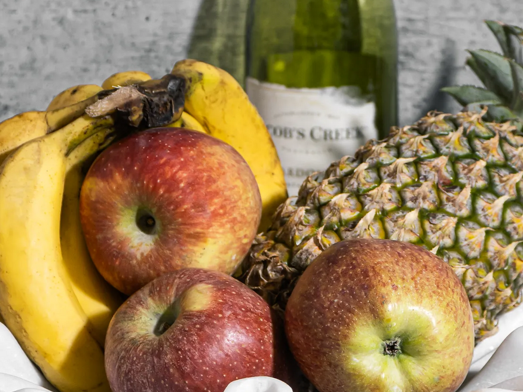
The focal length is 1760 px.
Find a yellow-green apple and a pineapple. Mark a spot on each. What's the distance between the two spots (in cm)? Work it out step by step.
Yellow-green apple: pixel (379, 326), depth ≈ 77.3 cm
Pineapple: pixel (498, 160), depth ≈ 87.6 cm
Gap across the image ≈ 9.5 cm
Depth gap = 87.6 - 77.3 = 10.3 cm
Distance = √(gap across the image² + depth gap²) = √(9.5² + 10.3²) = 14.0 cm
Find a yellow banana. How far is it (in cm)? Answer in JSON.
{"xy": [40, 257], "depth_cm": 82.3}
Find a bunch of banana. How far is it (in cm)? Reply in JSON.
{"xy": [43, 207], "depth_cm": 82.5}
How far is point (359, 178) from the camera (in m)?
0.86
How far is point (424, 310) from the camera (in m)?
0.78
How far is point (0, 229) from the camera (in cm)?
81.8
